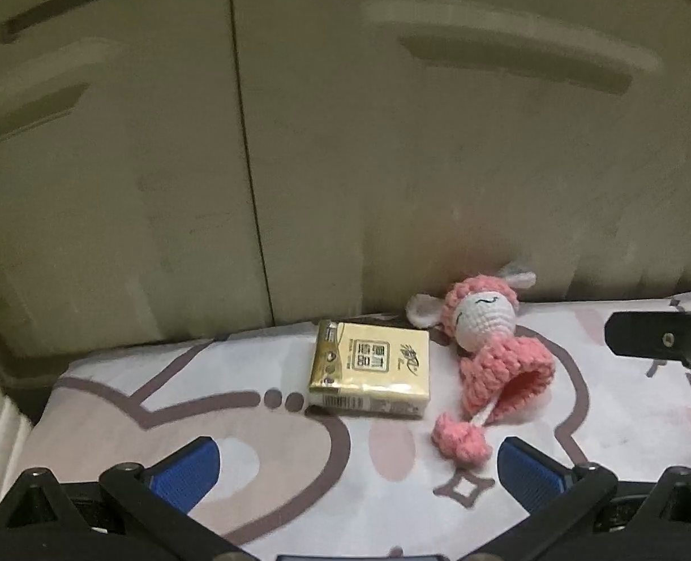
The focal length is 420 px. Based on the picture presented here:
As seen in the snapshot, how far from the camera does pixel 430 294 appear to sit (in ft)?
0.97

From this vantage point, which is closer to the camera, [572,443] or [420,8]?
[420,8]

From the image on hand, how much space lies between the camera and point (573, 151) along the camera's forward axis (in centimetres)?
24.2

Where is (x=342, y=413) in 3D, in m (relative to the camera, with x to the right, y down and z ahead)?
(-0.002, 0.078, 0.245)

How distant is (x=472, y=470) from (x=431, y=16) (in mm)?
244

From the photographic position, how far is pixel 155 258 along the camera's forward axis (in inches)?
9.84

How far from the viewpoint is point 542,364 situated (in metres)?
0.22

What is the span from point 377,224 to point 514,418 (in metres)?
0.14

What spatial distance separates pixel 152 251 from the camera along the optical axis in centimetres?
24.6

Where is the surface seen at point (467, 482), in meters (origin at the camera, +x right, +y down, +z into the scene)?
(0.066, 0.108, 0.208)

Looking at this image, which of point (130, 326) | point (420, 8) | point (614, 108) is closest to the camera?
point (420, 8)

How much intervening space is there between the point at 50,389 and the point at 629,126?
0.46 m

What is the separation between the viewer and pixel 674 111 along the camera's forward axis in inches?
8.84

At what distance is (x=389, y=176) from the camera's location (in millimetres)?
241

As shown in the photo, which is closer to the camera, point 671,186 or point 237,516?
point 237,516

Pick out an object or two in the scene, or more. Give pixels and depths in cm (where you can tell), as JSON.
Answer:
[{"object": "yellow tissue pack", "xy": [369, 369], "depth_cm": 23.9}, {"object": "patterned cloth", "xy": [190, 411], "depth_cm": 24.2}, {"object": "pink crochet doll", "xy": [490, 349]}]

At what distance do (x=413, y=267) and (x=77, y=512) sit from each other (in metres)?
0.24

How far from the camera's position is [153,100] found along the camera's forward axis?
0.638ft
